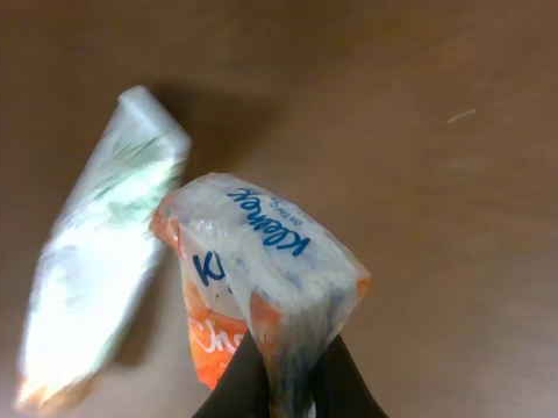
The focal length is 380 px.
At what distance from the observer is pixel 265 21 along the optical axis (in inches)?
7.78

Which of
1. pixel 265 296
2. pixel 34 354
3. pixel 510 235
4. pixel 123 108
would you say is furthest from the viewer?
pixel 34 354

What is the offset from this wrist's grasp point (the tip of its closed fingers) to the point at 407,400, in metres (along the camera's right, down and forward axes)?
(0.064, 0.063, 0.095)

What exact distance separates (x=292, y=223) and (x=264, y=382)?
3.1 cm

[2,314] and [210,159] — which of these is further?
[2,314]

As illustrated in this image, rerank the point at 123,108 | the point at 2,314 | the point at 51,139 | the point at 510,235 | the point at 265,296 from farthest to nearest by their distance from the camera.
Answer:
the point at 2,314
the point at 51,139
the point at 123,108
the point at 510,235
the point at 265,296

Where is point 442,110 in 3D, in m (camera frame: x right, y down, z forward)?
(0.073, -0.044, 0.167)

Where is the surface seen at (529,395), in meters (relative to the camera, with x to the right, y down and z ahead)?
(0.112, 0.084, 0.165)

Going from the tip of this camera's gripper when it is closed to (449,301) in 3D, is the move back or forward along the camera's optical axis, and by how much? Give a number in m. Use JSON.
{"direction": "forward", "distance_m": 0.081}

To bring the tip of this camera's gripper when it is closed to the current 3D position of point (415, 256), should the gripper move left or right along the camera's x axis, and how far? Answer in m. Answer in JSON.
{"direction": "right", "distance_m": 0.064}

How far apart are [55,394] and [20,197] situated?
0.16 m

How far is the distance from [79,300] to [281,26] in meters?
0.20

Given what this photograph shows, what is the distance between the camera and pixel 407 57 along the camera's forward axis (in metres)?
0.17

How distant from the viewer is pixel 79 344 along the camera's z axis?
0.24 m

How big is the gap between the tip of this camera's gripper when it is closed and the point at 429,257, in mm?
108

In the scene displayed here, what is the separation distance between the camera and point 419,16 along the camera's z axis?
0.17 m

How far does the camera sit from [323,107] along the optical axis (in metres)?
0.19

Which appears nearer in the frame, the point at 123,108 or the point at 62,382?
the point at 123,108

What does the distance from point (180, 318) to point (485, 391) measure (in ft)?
0.59

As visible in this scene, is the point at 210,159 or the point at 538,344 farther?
the point at 210,159

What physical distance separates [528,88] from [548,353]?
0.373 feet

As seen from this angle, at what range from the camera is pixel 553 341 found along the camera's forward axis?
0.16 metres

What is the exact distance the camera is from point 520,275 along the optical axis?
0.16 meters

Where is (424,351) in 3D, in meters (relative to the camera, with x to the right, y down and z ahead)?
(0.072, 0.070, 0.183)

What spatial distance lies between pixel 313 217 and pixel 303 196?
0.01 metres

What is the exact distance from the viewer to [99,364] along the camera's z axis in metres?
0.26

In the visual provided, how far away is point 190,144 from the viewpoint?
0.750ft
